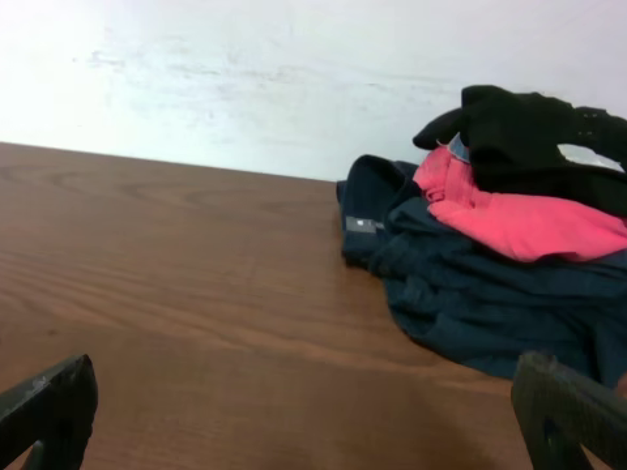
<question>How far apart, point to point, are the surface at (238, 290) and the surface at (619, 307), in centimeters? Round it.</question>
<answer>31 cm</answer>
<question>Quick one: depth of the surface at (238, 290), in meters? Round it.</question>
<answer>0.39 m</answer>
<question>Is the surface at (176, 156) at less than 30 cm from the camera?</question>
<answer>No</answer>
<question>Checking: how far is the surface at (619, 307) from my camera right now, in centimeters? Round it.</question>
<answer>33 cm</answer>
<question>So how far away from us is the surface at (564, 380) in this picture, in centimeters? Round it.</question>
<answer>8 cm</answer>
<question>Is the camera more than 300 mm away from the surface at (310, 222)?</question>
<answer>Yes</answer>
